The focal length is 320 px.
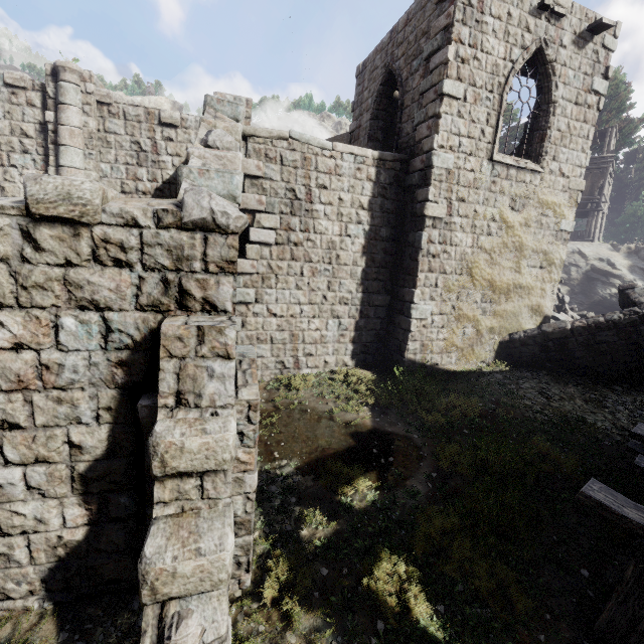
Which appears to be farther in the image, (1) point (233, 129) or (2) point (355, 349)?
(2) point (355, 349)

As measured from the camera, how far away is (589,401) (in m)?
8.93

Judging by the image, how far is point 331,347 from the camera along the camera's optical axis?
10.3 metres

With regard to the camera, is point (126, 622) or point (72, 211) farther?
point (126, 622)

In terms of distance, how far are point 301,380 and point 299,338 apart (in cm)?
130

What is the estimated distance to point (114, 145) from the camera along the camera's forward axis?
1105 centimetres

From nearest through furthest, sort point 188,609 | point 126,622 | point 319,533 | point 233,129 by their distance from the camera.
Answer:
point 188,609 → point 126,622 → point 319,533 → point 233,129

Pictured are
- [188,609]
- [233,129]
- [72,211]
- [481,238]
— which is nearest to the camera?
[188,609]

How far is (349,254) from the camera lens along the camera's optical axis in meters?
9.84

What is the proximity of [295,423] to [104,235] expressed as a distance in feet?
19.4

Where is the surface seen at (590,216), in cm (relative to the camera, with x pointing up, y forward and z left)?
(848, 2595, -2161)

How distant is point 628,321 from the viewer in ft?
30.3

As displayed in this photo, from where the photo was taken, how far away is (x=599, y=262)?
22.2 m

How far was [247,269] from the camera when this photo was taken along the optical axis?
8.83 m

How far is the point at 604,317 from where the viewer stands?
31.4 feet

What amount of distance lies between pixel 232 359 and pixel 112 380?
5.19ft

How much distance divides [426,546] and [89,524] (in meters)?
4.79

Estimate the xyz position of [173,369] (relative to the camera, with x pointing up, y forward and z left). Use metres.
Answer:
(-0.50, 3.40, 1.57)

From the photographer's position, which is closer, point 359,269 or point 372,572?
point 372,572

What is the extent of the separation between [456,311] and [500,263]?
2.14 metres

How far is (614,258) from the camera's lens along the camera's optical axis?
2216 centimetres

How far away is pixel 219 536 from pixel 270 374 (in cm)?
678

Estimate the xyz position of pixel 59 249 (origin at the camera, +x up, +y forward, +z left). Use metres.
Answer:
(0.77, 3.42, 2.78)
